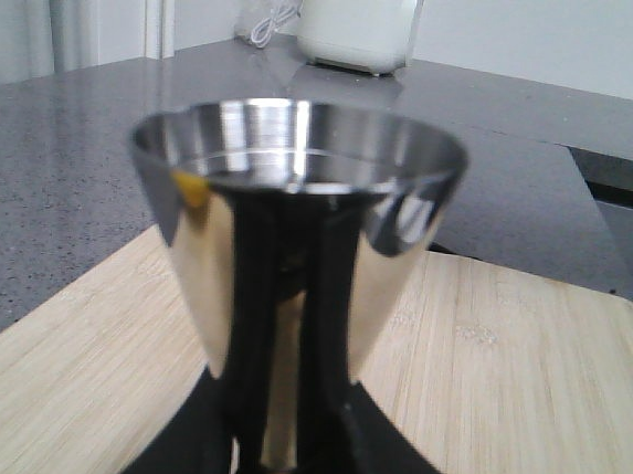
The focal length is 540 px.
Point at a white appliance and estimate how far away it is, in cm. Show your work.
Pixel: (366, 35)
Opposite edges: (297, 37), (413, 37)
Size in the image = 413 - 297 = 116 px
Physical size ≈ 20.5 cm
Depth = focal length × physical size / size in the image = 540 × 20.5 / 116 = 95.4 cm
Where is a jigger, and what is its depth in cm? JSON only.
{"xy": [297, 209], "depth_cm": 5.7}
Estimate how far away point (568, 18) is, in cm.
109.9
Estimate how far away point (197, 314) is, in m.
0.077
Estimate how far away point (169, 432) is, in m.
0.078
